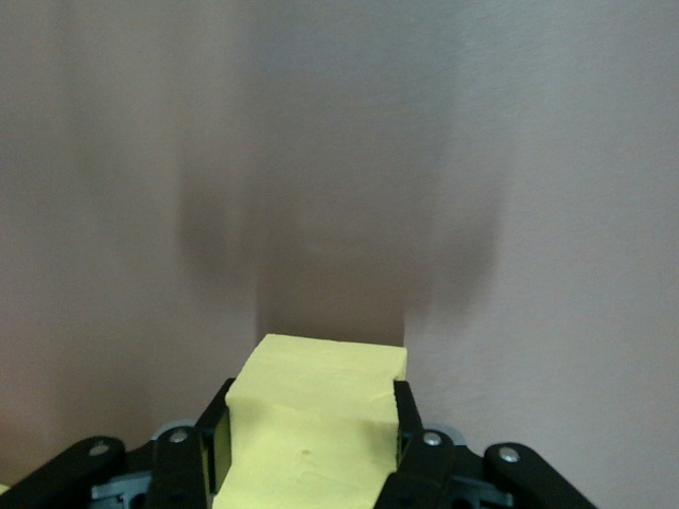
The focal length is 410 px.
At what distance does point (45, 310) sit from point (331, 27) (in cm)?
20.4

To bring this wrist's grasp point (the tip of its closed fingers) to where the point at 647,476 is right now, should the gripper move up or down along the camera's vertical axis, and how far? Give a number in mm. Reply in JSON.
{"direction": "down", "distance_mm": 35}

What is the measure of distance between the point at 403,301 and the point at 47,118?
19.8 centimetres

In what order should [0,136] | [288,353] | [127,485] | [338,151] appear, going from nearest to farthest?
[127,485]
[288,353]
[338,151]
[0,136]

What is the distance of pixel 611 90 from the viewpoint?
0.165m

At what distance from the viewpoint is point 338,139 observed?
18.4cm

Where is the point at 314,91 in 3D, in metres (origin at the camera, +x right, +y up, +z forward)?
(-0.013, 0.075, 0.183)

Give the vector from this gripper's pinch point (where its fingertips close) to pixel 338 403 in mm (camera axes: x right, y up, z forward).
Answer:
(9, 16, -33)

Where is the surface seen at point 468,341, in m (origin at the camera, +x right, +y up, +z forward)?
(0.057, -0.038, 0.186)

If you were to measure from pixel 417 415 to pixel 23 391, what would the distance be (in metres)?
0.223

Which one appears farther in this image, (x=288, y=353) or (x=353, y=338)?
(x=353, y=338)

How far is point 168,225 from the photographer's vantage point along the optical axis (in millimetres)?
201

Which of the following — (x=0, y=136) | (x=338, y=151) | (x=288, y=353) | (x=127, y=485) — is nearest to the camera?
(x=127, y=485)

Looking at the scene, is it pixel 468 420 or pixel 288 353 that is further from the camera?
pixel 468 420

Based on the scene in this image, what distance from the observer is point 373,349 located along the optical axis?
0.169 meters

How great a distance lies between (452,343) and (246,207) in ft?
0.375

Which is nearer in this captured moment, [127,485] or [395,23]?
[127,485]

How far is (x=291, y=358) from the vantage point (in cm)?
15.8

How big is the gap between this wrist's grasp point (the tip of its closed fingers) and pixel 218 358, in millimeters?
68

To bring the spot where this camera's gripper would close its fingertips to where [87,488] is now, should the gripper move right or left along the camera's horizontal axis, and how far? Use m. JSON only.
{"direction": "left", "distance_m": 0.051}

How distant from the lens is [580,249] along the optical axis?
174 mm

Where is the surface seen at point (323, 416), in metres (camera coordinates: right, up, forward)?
(-0.006, -0.048, 0.125)

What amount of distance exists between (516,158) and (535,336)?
0.078 meters

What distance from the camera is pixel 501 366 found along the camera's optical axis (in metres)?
0.186

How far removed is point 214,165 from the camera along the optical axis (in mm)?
194

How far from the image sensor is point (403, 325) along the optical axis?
0.623 ft

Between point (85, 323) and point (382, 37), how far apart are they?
0.667ft
